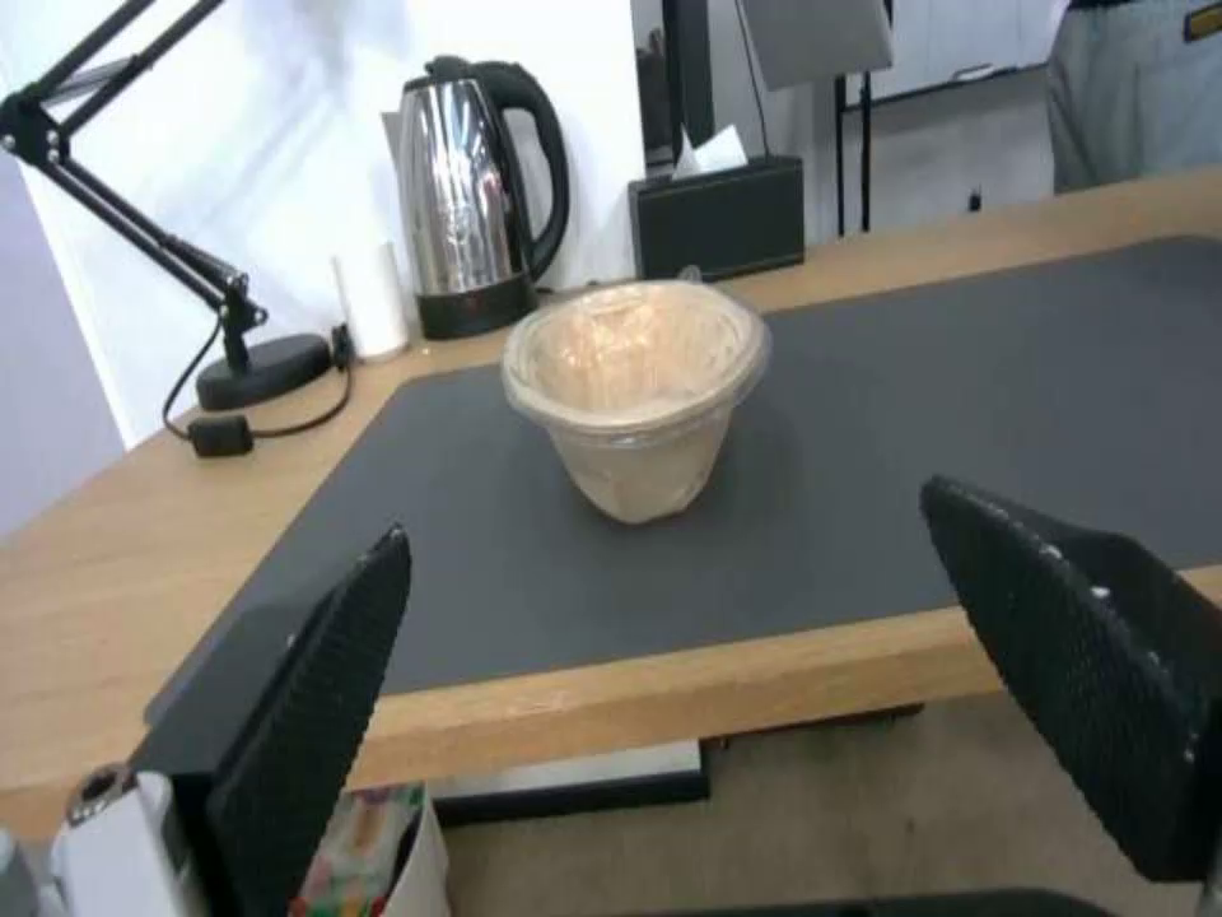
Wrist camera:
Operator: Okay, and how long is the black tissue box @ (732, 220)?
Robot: 0.200 m.
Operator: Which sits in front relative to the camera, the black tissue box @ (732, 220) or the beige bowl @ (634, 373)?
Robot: The beige bowl.
